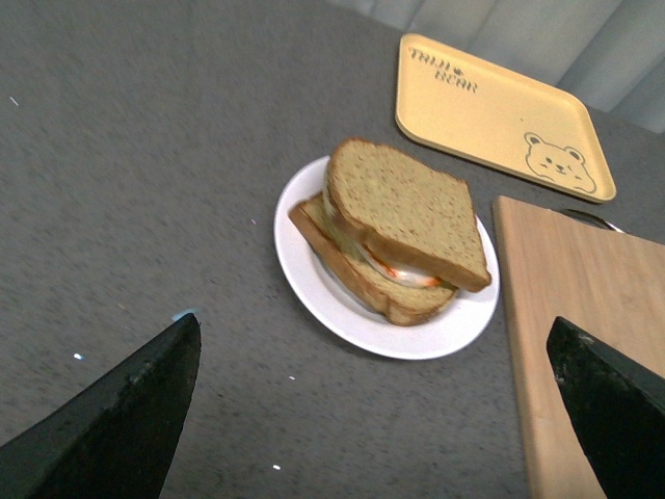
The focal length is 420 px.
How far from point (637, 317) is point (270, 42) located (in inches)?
20.00

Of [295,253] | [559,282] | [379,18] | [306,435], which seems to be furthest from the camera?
[379,18]

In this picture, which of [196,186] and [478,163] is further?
[478,163]

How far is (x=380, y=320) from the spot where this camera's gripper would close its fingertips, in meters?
0.221

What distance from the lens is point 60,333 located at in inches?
10.24

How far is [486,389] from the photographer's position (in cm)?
33.4

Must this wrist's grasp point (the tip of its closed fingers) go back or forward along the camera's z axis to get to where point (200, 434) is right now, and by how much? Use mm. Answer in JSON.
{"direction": "forward", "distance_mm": 152}

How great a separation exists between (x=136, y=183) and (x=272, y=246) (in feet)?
0.402

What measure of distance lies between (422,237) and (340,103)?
24.7 cm

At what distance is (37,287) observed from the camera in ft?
0.889

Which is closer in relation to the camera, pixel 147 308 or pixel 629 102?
pixel 147 308

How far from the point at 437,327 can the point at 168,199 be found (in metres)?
0.239

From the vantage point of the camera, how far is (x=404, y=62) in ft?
1.833

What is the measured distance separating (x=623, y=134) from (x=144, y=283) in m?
0.731

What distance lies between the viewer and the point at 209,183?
358mm

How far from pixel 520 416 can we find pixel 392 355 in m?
0.130

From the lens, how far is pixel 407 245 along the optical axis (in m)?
0.290

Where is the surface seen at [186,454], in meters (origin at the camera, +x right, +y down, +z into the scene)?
(-0.087, 0.119, 0.246)

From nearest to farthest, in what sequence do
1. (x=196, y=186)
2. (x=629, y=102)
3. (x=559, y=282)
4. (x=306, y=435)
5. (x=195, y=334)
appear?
(x=195, y=334) < (x=306, y=435) < (x=196, y=186) < (x=559, y=282) < (x=629, y=102)

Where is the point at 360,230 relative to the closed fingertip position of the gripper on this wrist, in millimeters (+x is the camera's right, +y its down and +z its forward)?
(9, -35, 177)

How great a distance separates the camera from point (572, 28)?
1.873 feet

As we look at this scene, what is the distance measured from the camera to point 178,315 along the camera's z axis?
287 millimetres

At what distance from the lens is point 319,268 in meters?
0.328

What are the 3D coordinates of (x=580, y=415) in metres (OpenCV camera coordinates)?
(0.053, 0.034, 0.088)

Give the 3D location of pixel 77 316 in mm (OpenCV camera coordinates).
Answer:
(-166, 40, 268)

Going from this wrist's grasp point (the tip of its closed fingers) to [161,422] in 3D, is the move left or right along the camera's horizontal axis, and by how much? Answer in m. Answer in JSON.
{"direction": "left", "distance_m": 0.044}

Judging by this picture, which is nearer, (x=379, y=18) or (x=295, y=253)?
(x=295, y=253)
